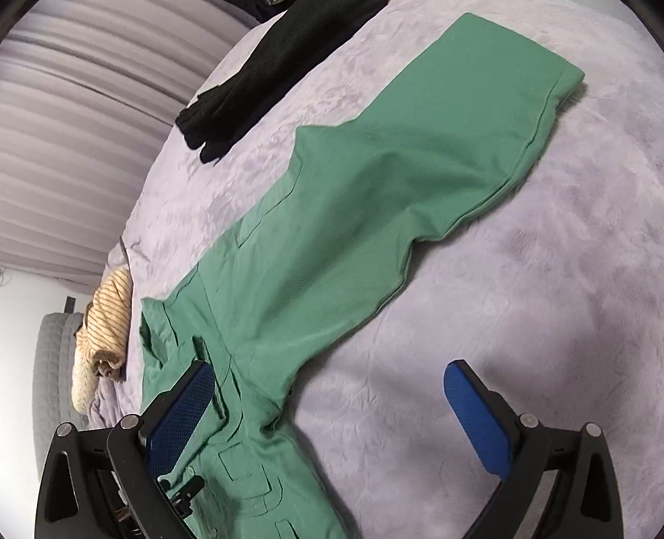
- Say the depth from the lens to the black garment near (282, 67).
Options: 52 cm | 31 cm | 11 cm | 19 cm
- 31 cm
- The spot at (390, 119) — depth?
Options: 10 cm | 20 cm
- 20 cm
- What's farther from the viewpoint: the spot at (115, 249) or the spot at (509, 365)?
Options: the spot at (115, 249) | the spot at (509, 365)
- the spot at (115, 249)
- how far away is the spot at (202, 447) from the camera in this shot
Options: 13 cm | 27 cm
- 27 cm
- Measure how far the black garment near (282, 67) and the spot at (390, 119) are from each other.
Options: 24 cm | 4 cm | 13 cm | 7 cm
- 24 cm
